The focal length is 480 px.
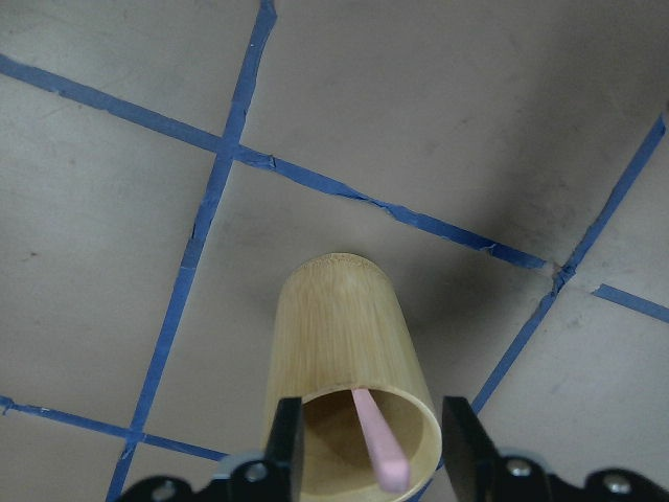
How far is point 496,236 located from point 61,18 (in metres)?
0.28

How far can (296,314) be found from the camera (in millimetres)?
263

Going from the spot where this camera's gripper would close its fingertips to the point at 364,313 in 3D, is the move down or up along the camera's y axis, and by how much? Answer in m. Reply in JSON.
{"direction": "up", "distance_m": 0.026}

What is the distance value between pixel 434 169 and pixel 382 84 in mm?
60

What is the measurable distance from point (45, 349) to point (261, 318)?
0.15 m

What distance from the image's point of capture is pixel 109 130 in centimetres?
27.4

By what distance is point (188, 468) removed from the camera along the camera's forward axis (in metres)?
0.39

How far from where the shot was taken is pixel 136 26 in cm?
25.2

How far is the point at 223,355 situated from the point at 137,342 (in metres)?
0.06

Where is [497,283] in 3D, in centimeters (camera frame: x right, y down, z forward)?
(10.6, 2.4, 32.8)

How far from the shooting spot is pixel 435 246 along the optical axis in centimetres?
31.4

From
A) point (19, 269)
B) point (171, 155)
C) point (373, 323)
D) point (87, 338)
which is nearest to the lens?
point (373, 323)

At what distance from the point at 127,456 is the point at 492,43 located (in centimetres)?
39.0

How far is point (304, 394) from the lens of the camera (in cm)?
20.2

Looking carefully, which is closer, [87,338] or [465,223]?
[465,223]

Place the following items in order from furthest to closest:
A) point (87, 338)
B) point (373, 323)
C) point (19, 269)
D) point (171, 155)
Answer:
point (87, 338), point (19, 269), point (171, 155), point (373, 323)

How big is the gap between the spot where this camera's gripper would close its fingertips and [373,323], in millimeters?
86

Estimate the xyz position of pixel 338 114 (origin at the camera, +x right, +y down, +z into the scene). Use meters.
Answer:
(-0.001, -0.076, 0.276)

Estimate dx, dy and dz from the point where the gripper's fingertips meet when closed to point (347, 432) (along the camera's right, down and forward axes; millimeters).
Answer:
(-7, 45, 114)

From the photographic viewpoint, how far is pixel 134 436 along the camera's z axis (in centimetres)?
37.0

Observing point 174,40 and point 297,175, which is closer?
point 174,40

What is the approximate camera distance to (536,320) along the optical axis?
0.34 metres

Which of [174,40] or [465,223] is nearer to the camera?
[174,40]

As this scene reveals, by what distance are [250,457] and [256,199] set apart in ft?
0.71

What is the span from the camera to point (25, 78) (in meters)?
0.26

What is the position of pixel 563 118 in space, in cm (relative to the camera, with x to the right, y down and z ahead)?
(13.1, -7.6, 28.3)

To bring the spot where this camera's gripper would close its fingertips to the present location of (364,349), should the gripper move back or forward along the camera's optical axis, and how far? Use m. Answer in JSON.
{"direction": "forward", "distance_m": 0.060}
